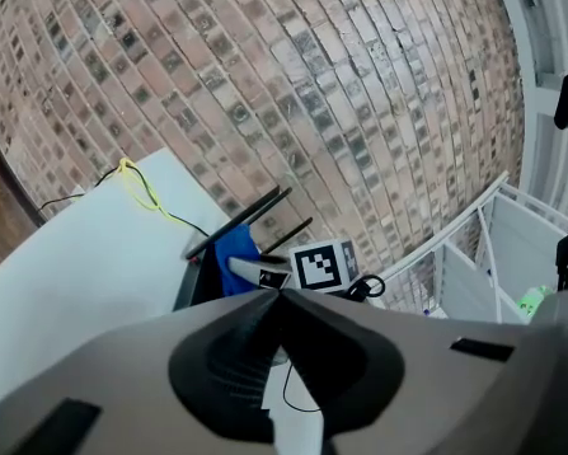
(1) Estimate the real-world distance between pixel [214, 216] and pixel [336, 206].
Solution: 39.8 cm
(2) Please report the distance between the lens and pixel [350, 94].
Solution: 44.1 cm
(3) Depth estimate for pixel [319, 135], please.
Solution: 49.7 cm
